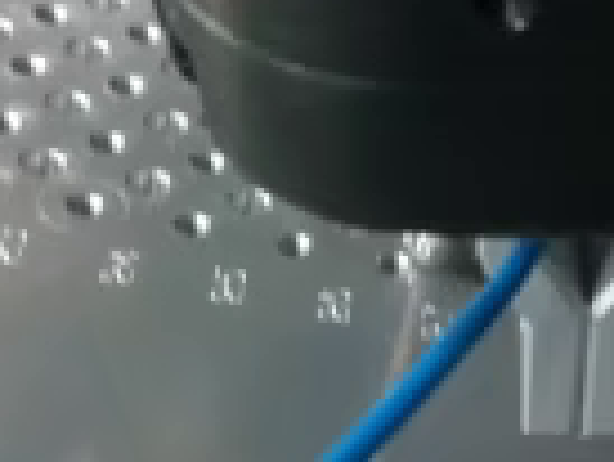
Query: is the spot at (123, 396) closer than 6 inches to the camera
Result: no
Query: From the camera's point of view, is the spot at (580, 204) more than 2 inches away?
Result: yes
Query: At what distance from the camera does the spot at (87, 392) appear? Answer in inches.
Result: 9.2 inches
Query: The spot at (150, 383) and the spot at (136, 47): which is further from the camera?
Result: the spot at (136, 47)
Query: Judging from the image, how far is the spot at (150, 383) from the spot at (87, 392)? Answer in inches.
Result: 0.4 inches
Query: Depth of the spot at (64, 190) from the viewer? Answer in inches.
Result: 10.7 inches
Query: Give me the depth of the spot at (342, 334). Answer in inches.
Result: 9.9 inches
